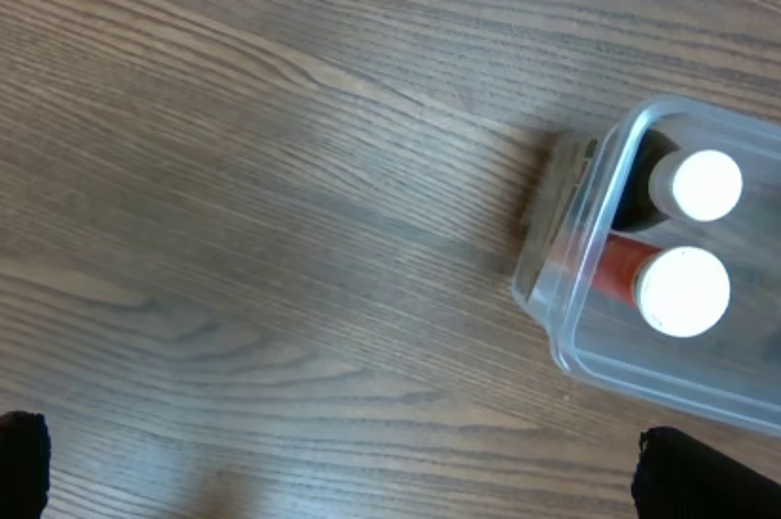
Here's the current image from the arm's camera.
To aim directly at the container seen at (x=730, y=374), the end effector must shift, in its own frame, down.
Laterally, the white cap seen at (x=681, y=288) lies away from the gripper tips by 125mm to the right.
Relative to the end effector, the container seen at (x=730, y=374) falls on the right.
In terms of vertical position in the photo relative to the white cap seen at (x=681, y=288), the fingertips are further down.
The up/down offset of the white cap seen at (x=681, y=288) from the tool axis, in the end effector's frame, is 46mm down.
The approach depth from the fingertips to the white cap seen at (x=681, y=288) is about 122mm.
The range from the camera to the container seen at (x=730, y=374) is 388mm.
